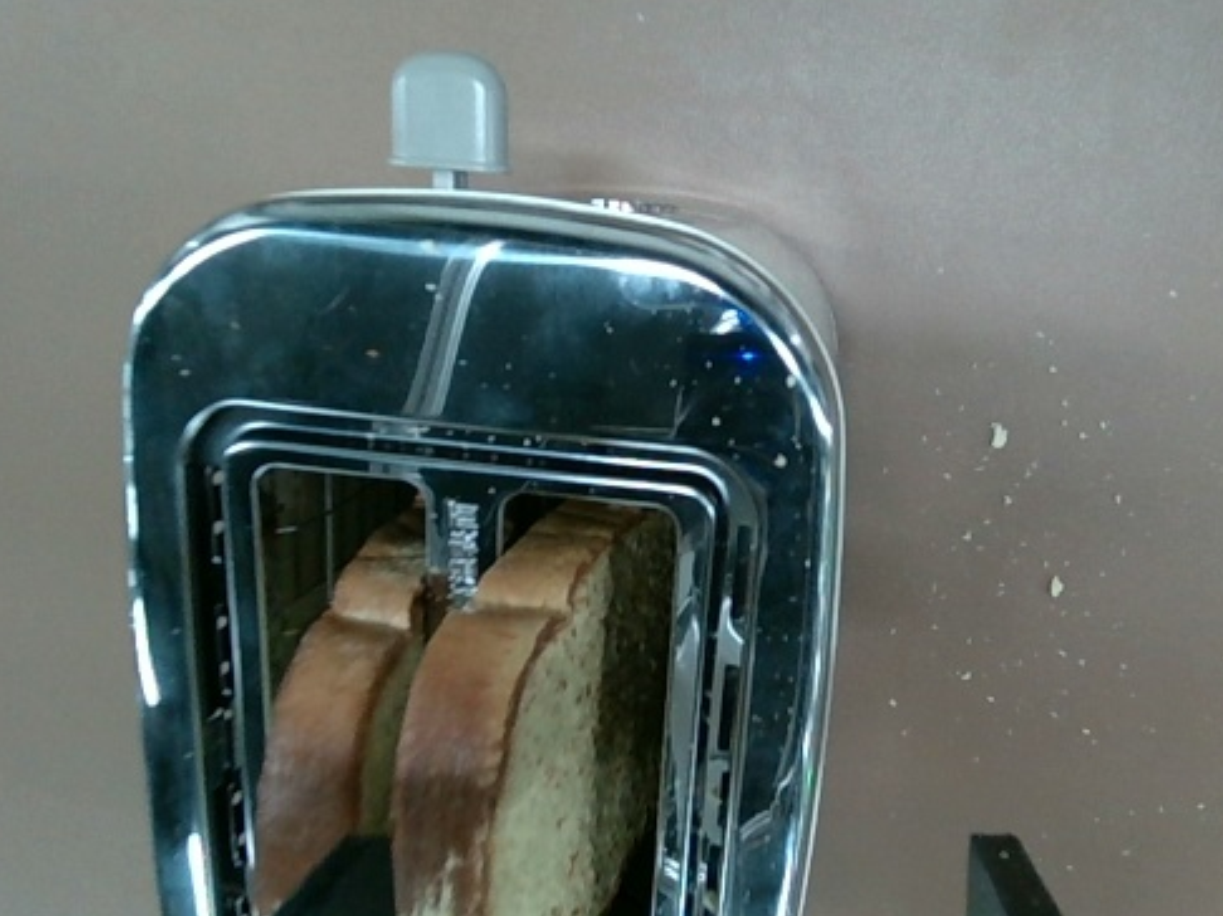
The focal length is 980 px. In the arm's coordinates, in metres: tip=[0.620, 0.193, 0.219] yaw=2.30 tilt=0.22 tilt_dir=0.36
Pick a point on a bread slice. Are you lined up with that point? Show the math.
Bread slice: at (527, 753)
Spot straight below the gripper: (713, 722)
Error right in the picture: about -0.032 m
Error up in the picture: about 0.008 m (as if seen from straight overhead; perspective puts the point's pixel below the landing spot)
Picture right, in the arm's axes = (cos(yaw), sin(yaw)) = (cos(2.30), sin(2.30)) = (-0.666, 0.746)
Picture up, in the arm's axes = (-sin(yaw), cos(yaw)) = (-0.746, -0.666)
Move = error right * picture right + error up * picture up = -0.032 * (-0.666, 0.746) + 0.008 * (-0.746, -0.666) = (0.015, -0.029) m
Target = tip + move = (0.620, 0.193) + (0.015, -0.029) = (0.635, 0.164) m
Distance to move = sqrt(0.015^2 + (-0.029)^2) = 0.033 m
Lined up (within 0.02 m)? 0.033 >= 0.02, so no
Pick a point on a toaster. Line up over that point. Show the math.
Toaster: at (353, 356)
Spot straight below the gripper: (713, 722)
Error right in the picture: about -0.066 m
Error up in the picture: about 0.078 m
Picture right, in the arm's axes = (cos(yaw), sin(yaw)) = (cos(2.30), sin(2.30)) = (-0.666, 0.746)
Picture up, in the arm's axes = (-sin(yaw), cos(yaw)) = (-0.746, -0.666)
Move = error right * picture right + error up * picture up = -0.066 * (-0.666, 0.746) + 0.078 * (-0.746, -0.666) = (-0.014, -0.101) m
Target = tip + move = (0.620, 0.193) + (-0.014, -0.101) = (0.606, 0.092) m
Distance to move = sqrt((-0.014)^2 + (-0.101)^2) = 0.102 m
Lined up already (within 0.02 m)? 0.102 >= 0.02, so no
